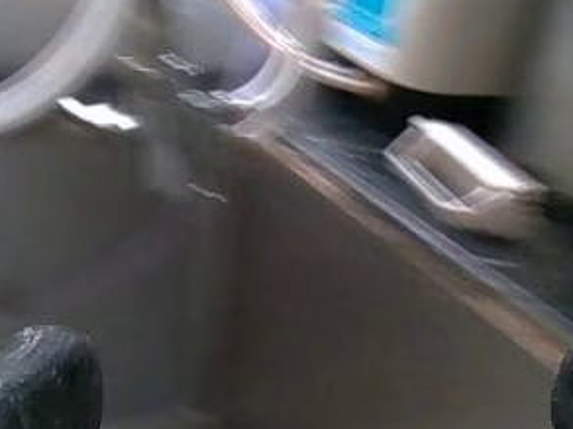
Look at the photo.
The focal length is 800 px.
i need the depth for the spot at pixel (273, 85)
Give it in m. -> The camera is 0.366 m from the spot at pixel (273, 85).
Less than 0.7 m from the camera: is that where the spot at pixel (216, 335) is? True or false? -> True
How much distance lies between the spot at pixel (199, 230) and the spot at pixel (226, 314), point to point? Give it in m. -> About 0.055 m apart.
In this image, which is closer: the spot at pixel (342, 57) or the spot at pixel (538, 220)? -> The spot at pixel (538, 220), I think.
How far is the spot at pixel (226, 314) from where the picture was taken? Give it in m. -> Roughly 0.476 m from the viewpoint.
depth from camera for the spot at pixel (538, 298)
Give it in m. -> It's roughly 0.310 m from the lens.
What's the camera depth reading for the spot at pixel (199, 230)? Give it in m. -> It's roughly 0.487 m from the lens.
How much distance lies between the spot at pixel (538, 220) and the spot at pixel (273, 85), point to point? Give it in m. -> I get 0.142 m.
